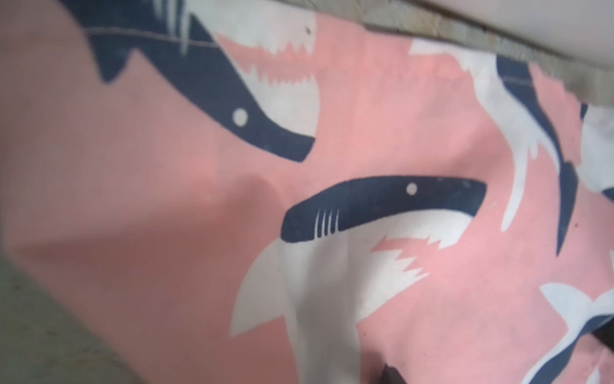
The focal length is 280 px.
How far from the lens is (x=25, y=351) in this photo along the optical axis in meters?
0.067

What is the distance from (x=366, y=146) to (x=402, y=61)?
2.9 cm

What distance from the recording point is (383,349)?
9.0 centimetres

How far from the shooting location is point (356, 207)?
0.086 meters

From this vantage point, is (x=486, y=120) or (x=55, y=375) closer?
(x=55, y=375)

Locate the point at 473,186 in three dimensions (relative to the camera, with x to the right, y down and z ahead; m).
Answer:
(0.057, -0.002, 0.092)

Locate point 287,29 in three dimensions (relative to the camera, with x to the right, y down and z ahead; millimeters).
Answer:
(-5, -39, 78)

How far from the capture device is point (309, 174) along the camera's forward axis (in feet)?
0.264

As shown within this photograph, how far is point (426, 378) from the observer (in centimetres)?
9.4

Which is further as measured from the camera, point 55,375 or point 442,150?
point 442,150

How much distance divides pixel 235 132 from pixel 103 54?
2.9cm

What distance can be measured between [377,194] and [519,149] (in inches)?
2.36

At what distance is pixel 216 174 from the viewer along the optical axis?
72 millimetres

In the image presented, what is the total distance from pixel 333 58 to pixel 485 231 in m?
0.074

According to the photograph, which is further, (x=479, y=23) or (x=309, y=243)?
(x=479, y=23)

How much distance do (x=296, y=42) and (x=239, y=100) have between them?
2.2 centimetres

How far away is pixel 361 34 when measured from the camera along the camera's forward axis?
0.283ft

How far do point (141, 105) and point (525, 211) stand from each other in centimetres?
12.5

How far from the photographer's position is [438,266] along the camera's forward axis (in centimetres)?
9.1

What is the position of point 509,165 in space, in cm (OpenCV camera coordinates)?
(7.3, -0.9, 9.6)

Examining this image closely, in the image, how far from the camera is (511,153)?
3.82 inches
